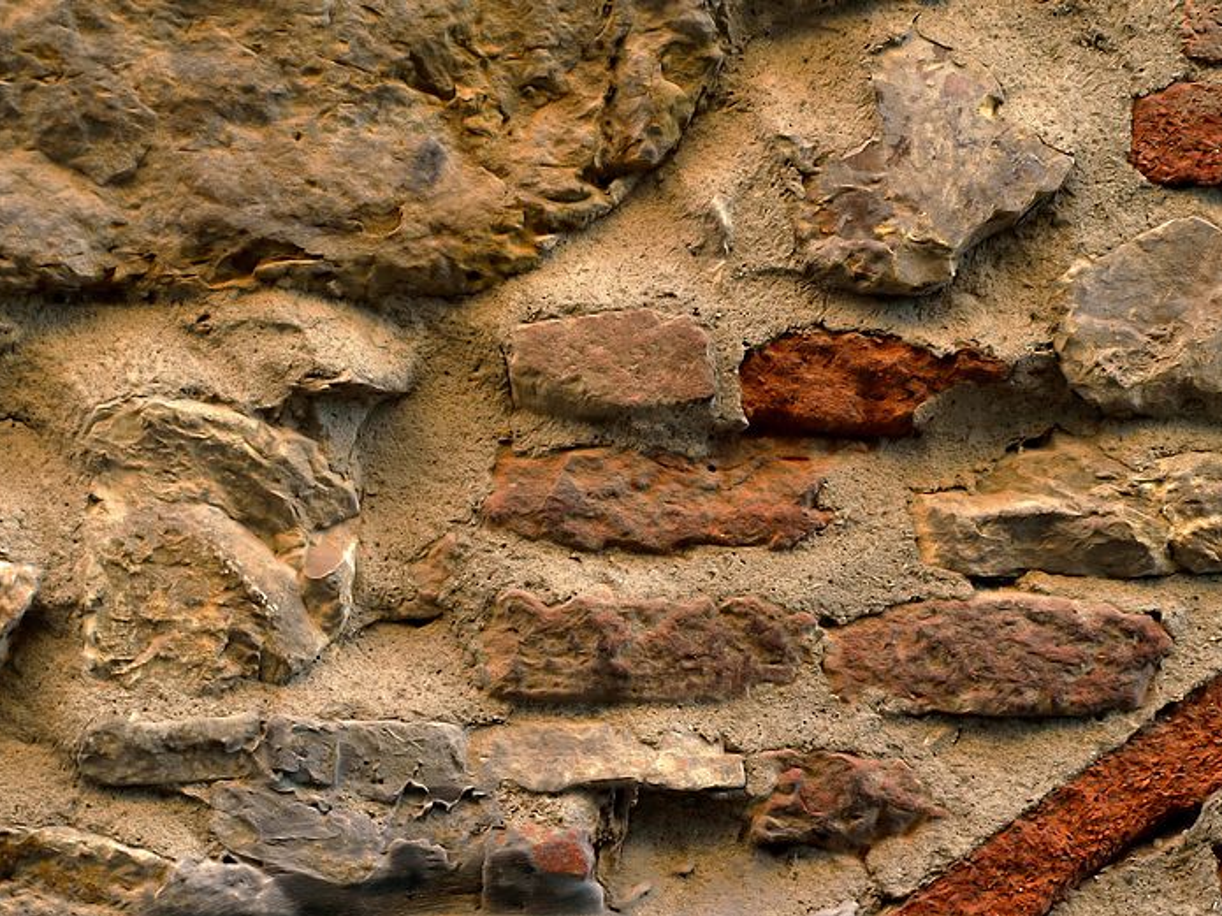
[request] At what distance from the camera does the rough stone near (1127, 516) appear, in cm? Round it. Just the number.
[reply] 146
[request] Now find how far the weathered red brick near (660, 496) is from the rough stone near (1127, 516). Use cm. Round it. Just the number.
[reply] 30
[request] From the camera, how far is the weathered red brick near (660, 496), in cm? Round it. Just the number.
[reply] 143
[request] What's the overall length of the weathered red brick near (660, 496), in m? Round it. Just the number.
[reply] 0.21
